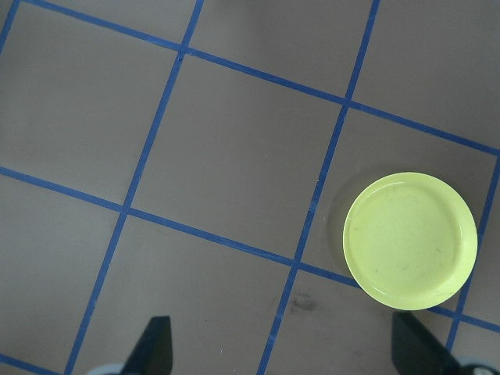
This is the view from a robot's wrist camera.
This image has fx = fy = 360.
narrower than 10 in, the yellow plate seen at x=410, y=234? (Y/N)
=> Y
